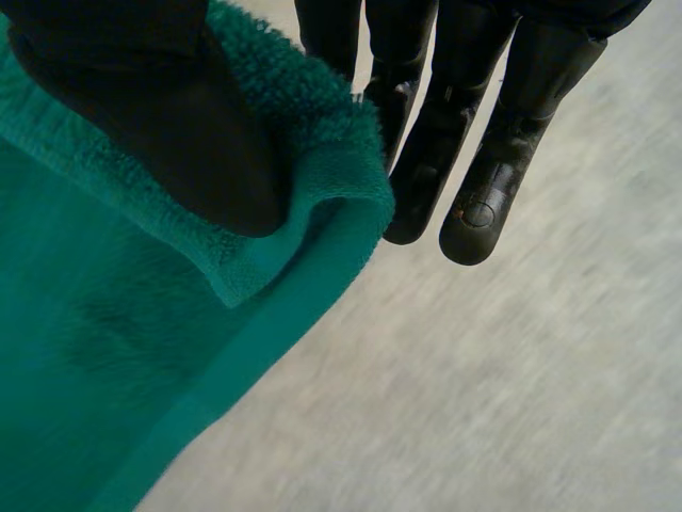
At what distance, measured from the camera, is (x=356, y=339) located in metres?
0.592

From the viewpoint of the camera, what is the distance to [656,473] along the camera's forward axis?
24.85 inches

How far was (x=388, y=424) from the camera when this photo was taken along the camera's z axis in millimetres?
594

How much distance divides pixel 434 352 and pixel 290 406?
217mm

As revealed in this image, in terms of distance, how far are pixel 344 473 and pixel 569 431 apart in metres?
0.341

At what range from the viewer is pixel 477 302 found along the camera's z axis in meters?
0.611

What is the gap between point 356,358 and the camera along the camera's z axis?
1.940 feet

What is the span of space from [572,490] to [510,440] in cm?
12.5

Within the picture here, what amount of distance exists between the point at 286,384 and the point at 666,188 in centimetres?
64.6

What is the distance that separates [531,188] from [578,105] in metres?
0.149

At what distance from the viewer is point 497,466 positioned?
0.609 metres

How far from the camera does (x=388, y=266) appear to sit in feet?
1.963

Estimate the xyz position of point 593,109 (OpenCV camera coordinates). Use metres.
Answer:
(0.389, -0.218, 0.633)

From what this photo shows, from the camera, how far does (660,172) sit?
64.1 centimetres

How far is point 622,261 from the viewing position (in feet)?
2.080

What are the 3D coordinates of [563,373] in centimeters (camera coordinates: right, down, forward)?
(33.7, 18.1, 62.2)

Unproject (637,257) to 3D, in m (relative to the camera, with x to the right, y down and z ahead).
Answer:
(0.460, 0.008, 0.636)

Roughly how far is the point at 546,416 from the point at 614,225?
306mm
